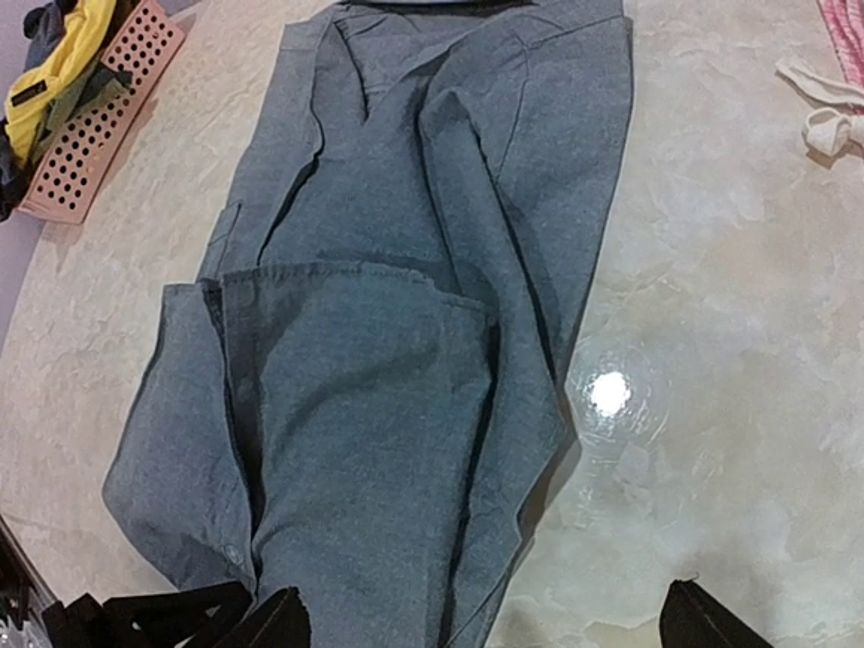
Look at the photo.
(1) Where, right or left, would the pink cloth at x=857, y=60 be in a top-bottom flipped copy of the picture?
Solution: right
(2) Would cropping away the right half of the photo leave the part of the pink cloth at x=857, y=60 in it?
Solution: no
